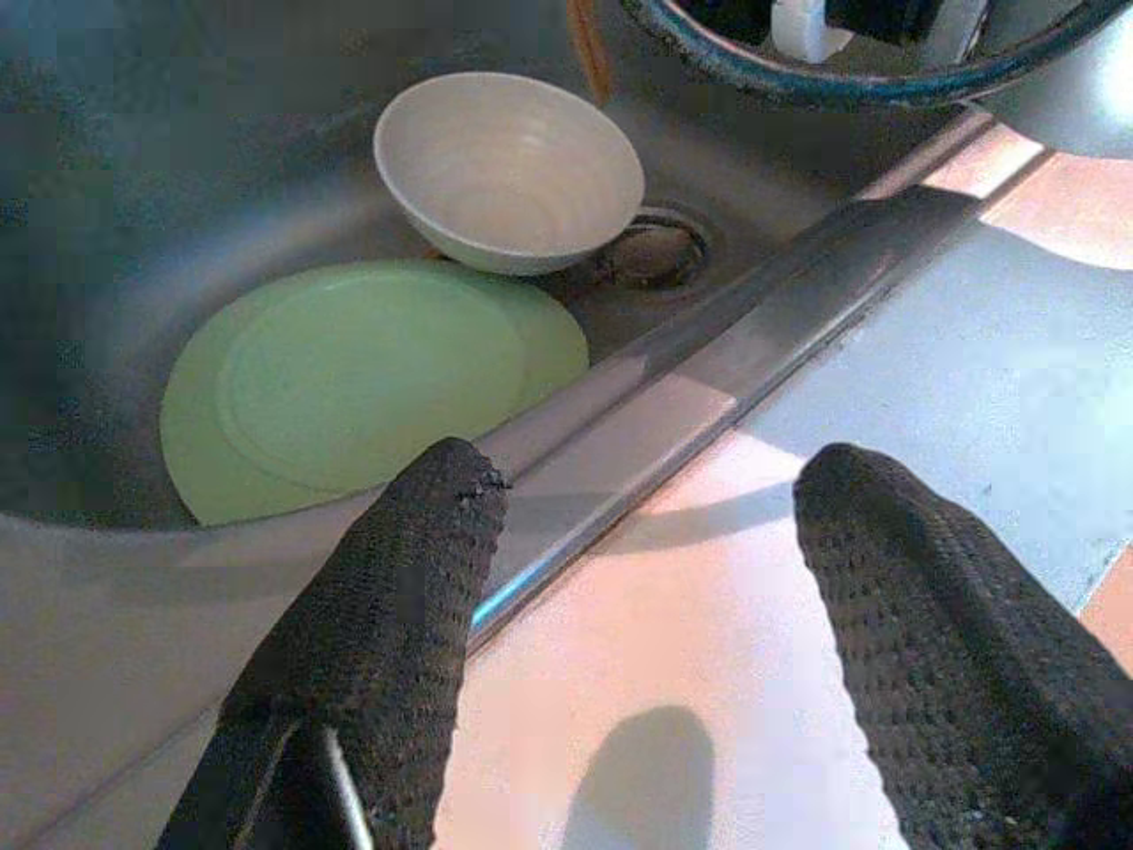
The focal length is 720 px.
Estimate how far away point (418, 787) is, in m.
0.068
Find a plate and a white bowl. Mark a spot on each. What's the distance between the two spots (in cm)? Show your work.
Plate: pixel (354, 381), depth ≈ 36.8 cm
White bowl: pixel (505, 169), depth ≈ 43.3 cm
Difference across the image ≈ 15.1 cm
Depth difference = 43.3 − 36.8 = 6.5 cm
Straight-line distance = √(difference across the image² + depth difference²) = √(15.1² + 6.5²) = 16.4 cm
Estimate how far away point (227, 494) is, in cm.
32.7
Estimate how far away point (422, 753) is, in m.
0.069
